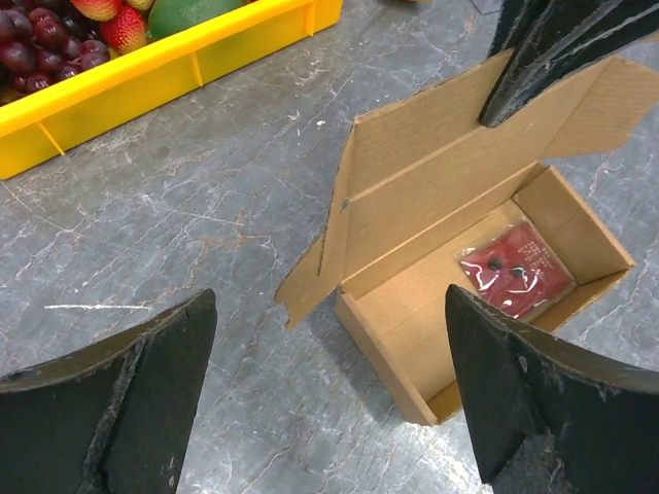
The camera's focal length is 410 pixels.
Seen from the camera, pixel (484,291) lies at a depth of 30.7 cm.
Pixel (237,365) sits 26.9 cm from the camera.
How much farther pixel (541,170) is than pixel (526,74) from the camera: 16.2 cm.
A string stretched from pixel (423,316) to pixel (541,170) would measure 14.0 cm.
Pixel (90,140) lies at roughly 32.7 cm from the camera.
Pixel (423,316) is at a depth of 29.5 cm.
